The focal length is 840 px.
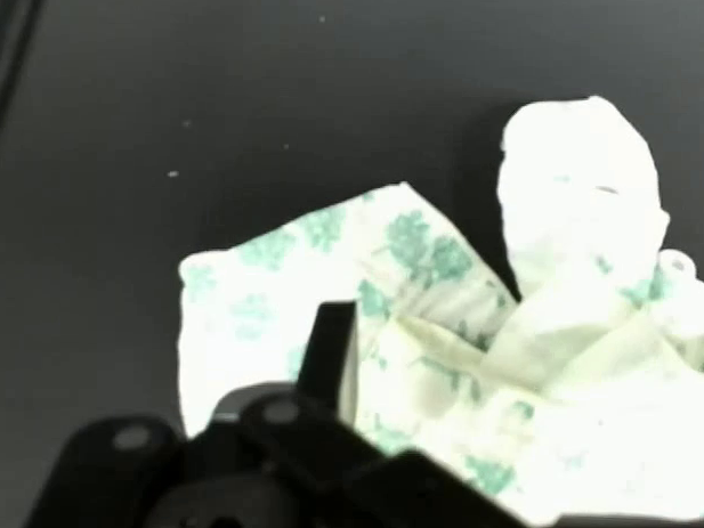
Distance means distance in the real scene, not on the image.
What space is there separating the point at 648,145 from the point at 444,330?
0.071 meters

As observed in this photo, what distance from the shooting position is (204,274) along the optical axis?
0.670ft

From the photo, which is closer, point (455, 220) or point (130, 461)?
point (130, 461)

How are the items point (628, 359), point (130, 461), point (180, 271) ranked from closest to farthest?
point (130, 461) → point (628, 359) → point (180, 271)

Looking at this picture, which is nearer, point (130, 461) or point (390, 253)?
point (130, 461)

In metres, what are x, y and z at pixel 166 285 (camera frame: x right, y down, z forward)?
(-0.048, 0.005, 0.224)

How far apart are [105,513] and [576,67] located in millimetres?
154

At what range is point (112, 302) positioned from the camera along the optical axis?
0.225 m

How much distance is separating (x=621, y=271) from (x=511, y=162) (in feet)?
0.125

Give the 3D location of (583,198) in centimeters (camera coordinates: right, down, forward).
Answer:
(5.7, -1.6, 20.0)

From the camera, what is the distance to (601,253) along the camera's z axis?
0.199 m

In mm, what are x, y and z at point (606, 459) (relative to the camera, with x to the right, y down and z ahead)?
(61, 47, 197)

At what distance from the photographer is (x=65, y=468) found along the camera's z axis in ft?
0.347

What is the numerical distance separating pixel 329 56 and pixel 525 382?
0.092 meters

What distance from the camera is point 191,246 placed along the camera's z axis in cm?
22.0

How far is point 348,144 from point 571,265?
63mm

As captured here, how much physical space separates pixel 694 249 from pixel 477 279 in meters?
0.063

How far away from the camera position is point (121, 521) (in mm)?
95

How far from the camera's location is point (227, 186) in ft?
0.702

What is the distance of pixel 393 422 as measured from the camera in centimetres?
19.5

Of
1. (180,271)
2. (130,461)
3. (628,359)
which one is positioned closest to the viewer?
(130,461)

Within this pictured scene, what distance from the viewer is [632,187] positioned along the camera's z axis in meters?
0.200

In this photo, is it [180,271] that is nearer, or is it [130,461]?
[130,461]
